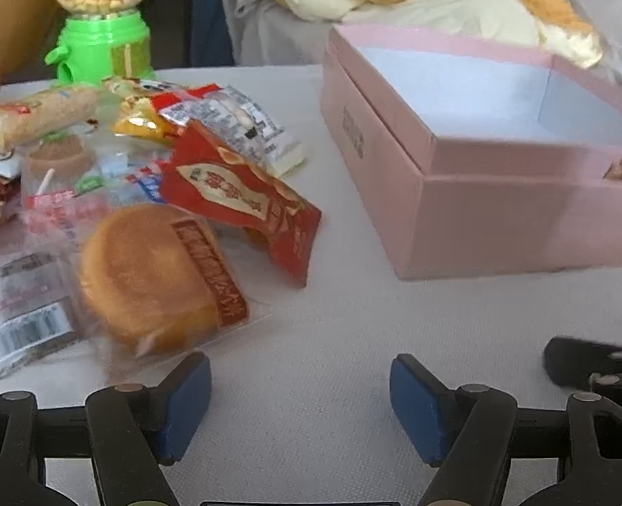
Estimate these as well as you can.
**Question:** From where the camera is, is the point at (373, 408) the more distant one compared to the point at (106, 59)?
**Answer:** Nope

**Question:** Give the depth of the point at (127, 472) relative to the camera. Use m. Number only.
**Answer:** 0.070

**Question:** depth of the point at (388, 14)
Use m. Number only.
**Answer:** 0.891

**Question:** Compute the depth of the point at (231, 227) in camera coordinates. Use m. Number only.
**Answer:** 0.228

**Question:** Is the gap between the camera and the point at (347, 121) smaller than 0.16 m?
**Answer:** Nope

**Question:** How far is the point at (246, 176) to the point at (127, 472), in m? Number only.
**Answer:** 0.167

**Question:** How far does the point at (246, 176) lie from the point of view of this shot, in m? Number only.
**Answer:** 0.222

